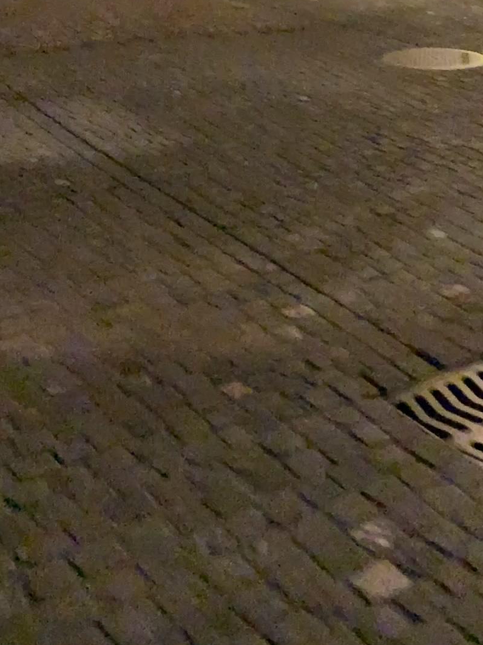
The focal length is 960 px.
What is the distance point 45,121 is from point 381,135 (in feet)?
5.58

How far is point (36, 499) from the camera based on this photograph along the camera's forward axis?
2122 millimetres

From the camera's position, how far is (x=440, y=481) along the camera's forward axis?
2171mm

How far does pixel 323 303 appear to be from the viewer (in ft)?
9.77

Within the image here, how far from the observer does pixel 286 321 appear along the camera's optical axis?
2.87 meters

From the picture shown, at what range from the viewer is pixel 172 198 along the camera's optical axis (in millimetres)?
3820

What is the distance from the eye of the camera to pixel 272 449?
2278 mm

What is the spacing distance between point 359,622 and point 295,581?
0.16 meters

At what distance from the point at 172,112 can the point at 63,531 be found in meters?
3.26

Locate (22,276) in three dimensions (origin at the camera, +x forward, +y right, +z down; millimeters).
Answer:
(3173, -710, -153)

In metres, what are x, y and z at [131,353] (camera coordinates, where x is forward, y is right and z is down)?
(2.70, -0.30, 0.08)

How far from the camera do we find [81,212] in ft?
12.1

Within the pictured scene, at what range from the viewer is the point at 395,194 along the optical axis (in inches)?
149

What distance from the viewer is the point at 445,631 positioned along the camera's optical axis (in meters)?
1.76

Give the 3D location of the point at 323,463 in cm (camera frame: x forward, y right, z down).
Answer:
(223, 19, 32)
